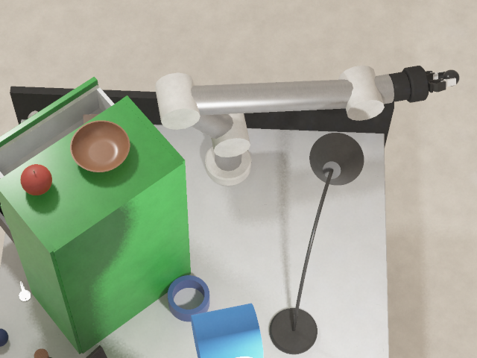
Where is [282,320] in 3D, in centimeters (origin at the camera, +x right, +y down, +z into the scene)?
(10.3, 33.3, 286.5)

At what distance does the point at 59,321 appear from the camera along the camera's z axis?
9.128 feet

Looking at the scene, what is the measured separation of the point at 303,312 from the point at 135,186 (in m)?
0.66

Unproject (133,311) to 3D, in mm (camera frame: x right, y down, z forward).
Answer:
(-246, 311, 2857)

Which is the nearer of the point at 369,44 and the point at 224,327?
the point at 224,327

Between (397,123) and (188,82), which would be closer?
(188,82)

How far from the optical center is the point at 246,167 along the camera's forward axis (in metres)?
3.04

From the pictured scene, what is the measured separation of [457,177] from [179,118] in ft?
4.43

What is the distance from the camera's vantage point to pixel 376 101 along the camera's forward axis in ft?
9.21

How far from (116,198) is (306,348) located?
69.2cm

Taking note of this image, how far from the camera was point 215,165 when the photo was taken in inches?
119.72

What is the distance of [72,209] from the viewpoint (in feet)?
7.83

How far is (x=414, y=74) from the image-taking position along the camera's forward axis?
2.84 meters

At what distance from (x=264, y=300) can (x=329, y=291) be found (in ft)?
0.52

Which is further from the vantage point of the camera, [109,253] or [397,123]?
[397,123]

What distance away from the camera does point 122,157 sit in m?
2.42

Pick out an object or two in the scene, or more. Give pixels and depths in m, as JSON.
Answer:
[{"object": "bowl", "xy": [100, 146], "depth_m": 2.451}]

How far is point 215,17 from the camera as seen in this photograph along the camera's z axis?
4.09 metres
